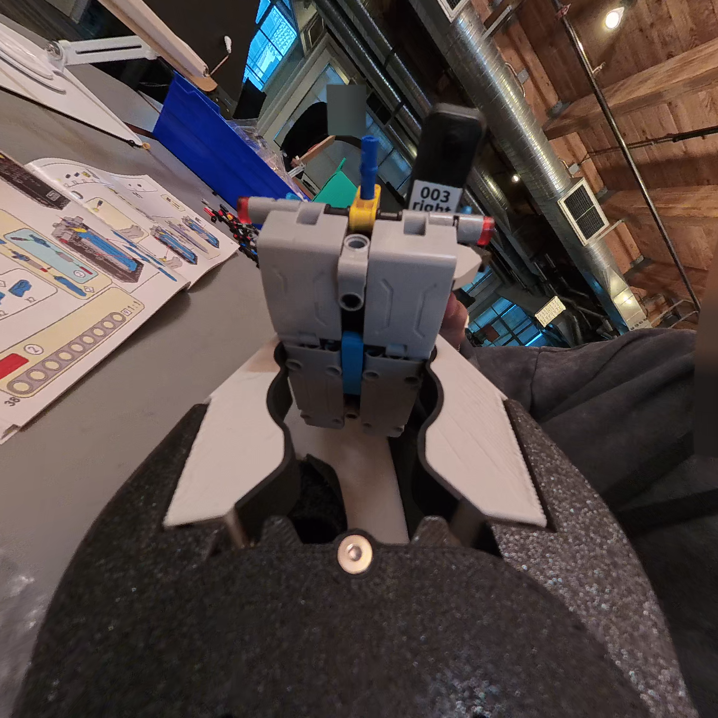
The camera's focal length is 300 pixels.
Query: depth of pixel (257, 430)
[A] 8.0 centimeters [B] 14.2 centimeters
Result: A
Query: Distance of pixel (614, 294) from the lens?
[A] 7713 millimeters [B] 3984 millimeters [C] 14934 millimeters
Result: B
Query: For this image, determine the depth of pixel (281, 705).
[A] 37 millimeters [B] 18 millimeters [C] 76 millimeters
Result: A
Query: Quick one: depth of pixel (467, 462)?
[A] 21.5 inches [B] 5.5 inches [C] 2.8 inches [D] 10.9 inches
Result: C
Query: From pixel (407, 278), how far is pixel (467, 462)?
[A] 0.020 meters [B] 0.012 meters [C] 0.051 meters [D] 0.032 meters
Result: C
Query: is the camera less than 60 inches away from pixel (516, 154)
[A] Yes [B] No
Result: B
